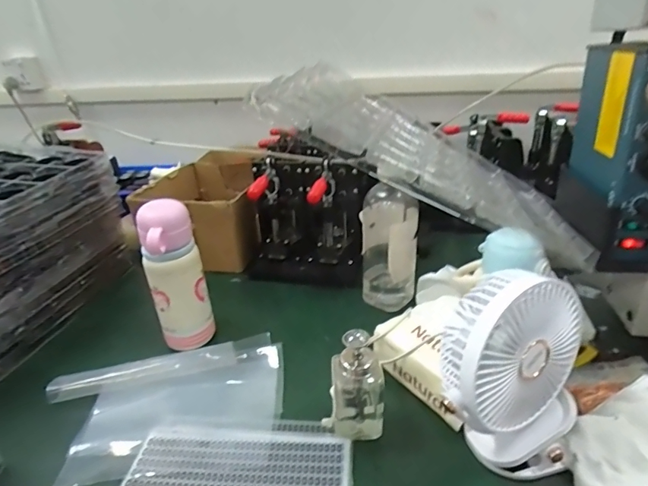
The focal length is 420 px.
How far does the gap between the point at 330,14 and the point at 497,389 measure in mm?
1341

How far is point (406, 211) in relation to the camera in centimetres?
65.5

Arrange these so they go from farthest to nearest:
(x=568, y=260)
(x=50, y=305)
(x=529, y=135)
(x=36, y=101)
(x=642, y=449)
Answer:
(x=36, y=101) > (x=529, y=135) > (x=50, y=305) > (x=568, y=260) > (x=642, y=449)

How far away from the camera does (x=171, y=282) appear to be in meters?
0.571

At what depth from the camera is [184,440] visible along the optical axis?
47.6 centimetres

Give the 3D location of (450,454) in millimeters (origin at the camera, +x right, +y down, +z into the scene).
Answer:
(135, 227, 456)

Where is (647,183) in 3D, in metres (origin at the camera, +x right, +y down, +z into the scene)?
(0.352, -0.065, 0.461)

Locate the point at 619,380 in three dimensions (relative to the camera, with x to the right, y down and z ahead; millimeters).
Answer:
(349, 163, 500)

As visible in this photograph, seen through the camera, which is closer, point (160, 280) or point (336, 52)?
point (160, 280)

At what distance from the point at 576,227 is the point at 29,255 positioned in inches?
30.93

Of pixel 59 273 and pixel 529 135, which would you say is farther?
pixel 529 135

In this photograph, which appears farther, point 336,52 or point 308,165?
point 336,52

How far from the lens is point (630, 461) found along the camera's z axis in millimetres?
396

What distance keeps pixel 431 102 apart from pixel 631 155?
2.222 feet

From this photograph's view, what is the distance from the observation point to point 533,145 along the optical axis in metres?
0.968

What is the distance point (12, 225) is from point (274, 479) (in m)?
0.511

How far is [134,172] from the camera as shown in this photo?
4.052 feet

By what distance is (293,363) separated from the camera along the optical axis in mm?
748

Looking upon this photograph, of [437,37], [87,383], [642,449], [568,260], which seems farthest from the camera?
[437,37]

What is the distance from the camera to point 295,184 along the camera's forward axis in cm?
77.3

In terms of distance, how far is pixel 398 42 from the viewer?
5.471 ft

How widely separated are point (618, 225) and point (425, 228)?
489 millimetres

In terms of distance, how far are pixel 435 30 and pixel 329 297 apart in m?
1.388
